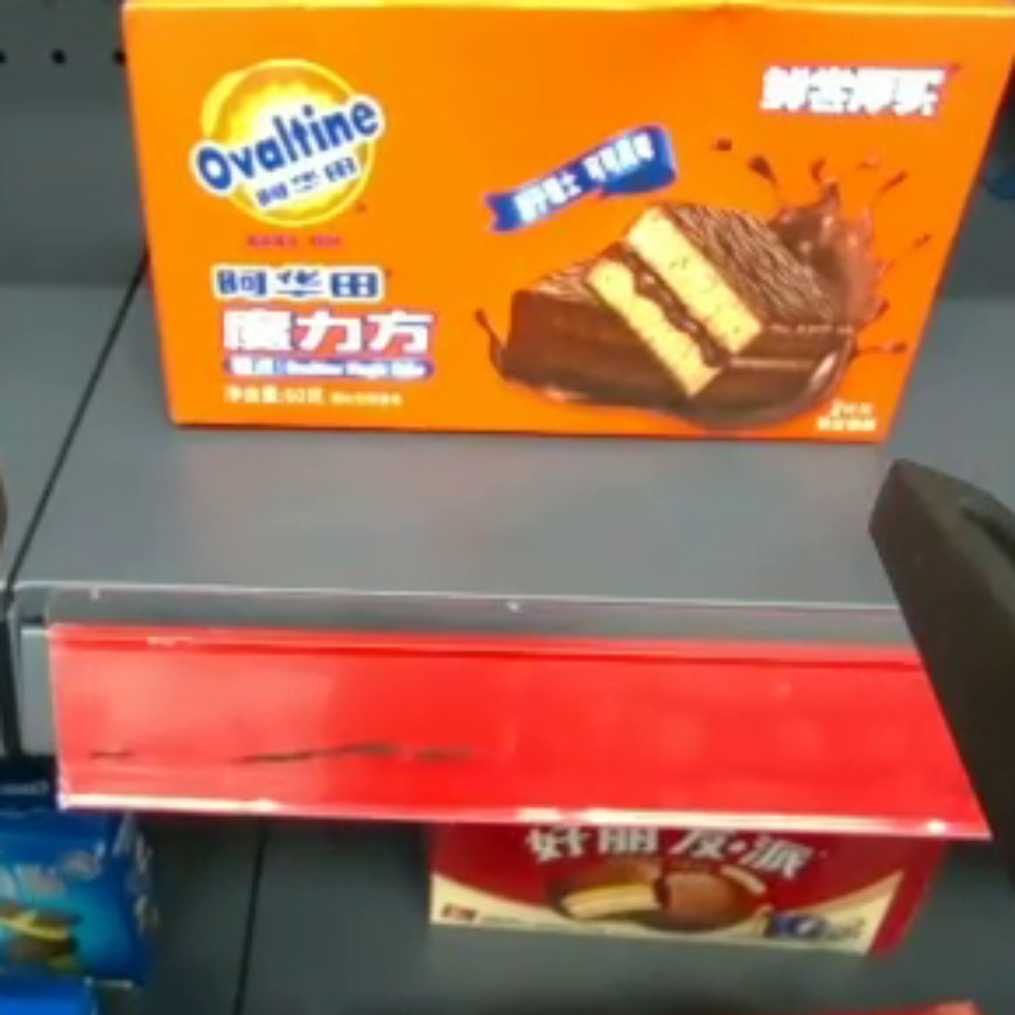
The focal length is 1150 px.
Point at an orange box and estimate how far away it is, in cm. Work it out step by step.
Location: (561, 190)
Edge pixels: (142, 188), (965, 200)
Apparent size = √((965 − 142)² + (200 − 188)²) = 823 px
Actual size ≈ 17.5 cm
Distance from the camera = focal length × actual size / apparent size = 1150 × 17.5 / 823 = 24.5 cm
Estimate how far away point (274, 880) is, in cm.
65.2
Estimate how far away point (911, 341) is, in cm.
26.1
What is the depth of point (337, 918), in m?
0.635
